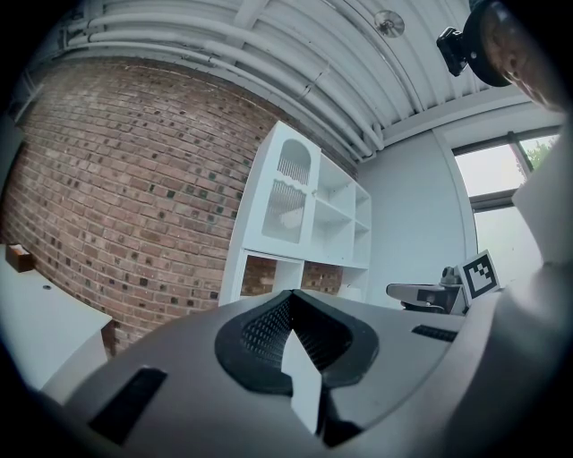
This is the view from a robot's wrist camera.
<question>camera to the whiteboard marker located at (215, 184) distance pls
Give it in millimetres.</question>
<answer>I don't see the whiteboard marker anywhere in the frame.</answer>
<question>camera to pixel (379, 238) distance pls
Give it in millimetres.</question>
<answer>1254 millimeters</answer>
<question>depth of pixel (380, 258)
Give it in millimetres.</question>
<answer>1191 millimeters</answer>
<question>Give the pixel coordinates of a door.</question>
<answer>(288, 191)</answer>
